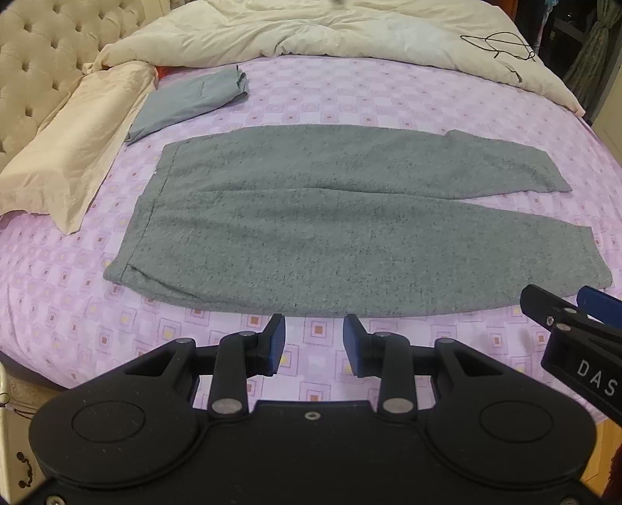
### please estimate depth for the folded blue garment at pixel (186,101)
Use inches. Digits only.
21.9

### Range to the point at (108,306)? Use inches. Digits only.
13.5

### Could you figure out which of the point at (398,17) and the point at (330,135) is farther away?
point at (398,17)

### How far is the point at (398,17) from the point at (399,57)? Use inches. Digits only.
10.3

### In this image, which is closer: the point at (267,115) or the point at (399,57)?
point at (267,115)

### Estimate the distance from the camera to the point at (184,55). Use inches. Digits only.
25.2

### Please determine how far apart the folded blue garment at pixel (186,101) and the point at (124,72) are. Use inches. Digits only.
12.8

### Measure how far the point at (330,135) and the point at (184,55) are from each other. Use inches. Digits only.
22.9

